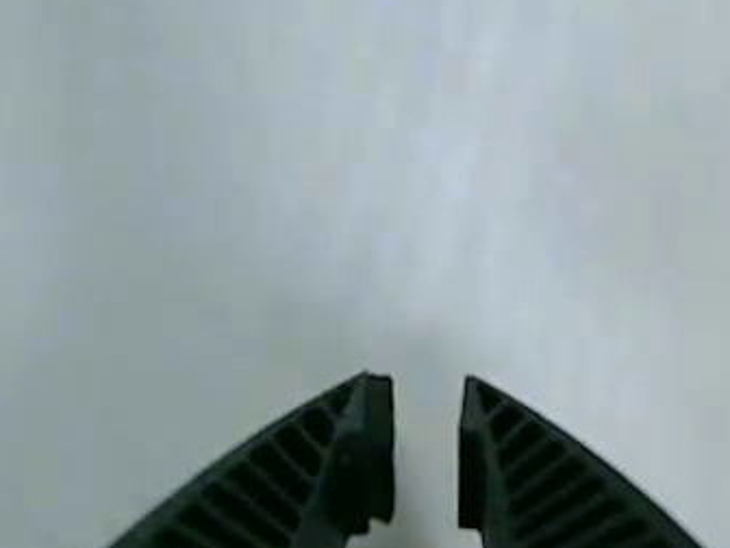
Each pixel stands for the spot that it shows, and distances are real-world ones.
How long would a straight line from point (18, 188) to point (452, 212) be? Round it.
roughly 8 centimeters
Are the camera and point (27, 427) less than 30 centimeters apart?
yep
How far away does point (81, 144) sit from the point where this was shot? Round it.
roughly 18 centimeters
From the camera, how far is point (626, 16)? Round it.
roughly 15 centimeters
From the camera's point of view, which is nearer: point (452, 212) or point (101, 131)?
point (452, 212)
How far is point (179, 455) from me, looking through this camera? Round it.
roughly 16 centimeters
